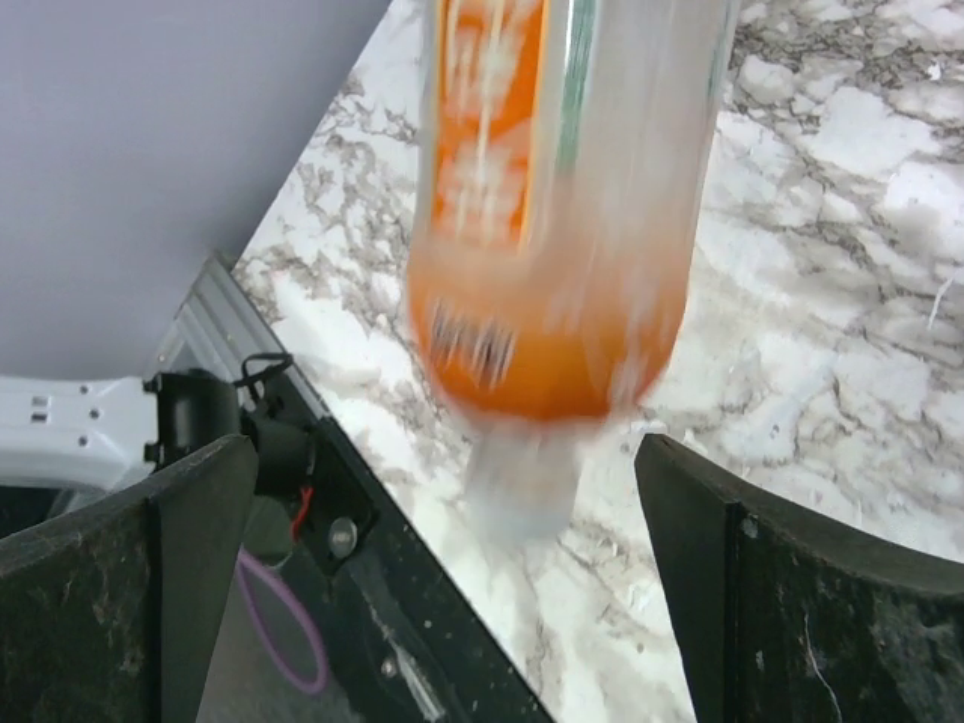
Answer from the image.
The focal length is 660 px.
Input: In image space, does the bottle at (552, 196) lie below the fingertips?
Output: no
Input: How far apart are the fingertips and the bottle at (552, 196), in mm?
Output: roughly 61 mm
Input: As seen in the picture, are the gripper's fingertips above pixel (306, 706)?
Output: yes
